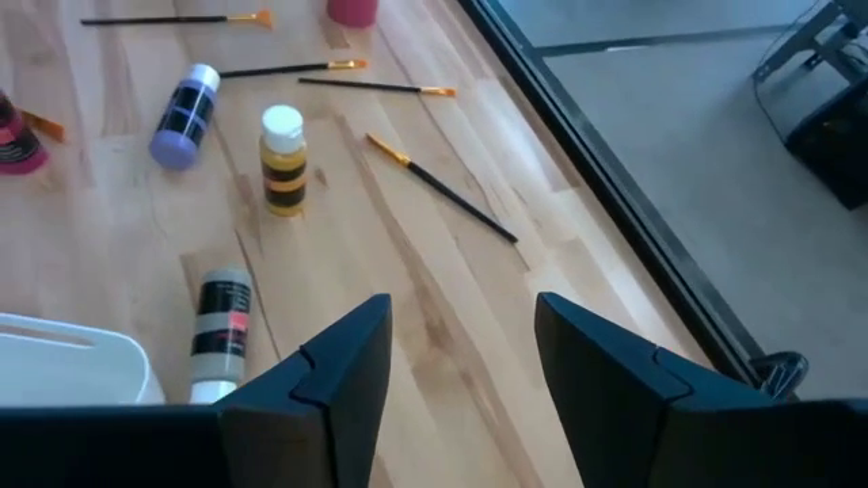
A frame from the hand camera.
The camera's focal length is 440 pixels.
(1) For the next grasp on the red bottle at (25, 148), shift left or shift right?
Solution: Should be left.
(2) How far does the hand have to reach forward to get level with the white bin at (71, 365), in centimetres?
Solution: 12.4 centimetres more.
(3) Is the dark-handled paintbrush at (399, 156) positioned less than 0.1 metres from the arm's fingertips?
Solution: No
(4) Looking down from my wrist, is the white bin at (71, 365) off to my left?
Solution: Yes
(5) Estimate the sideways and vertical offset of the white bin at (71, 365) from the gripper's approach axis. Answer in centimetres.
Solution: Move 22.9 centimetres to the left and 10.8 centimetres down.
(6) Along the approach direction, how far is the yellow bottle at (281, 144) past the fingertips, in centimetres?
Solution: 21.2 centimetres.
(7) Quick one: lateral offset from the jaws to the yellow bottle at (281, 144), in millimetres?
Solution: Close to 115 millimetres to the left.
